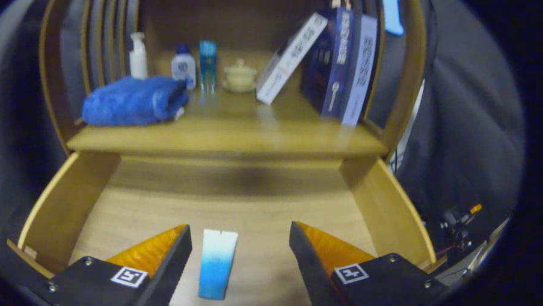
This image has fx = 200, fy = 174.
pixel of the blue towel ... 134,99
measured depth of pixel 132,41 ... 0.32m
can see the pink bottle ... false
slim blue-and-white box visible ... true
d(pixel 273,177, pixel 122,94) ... 0.32m
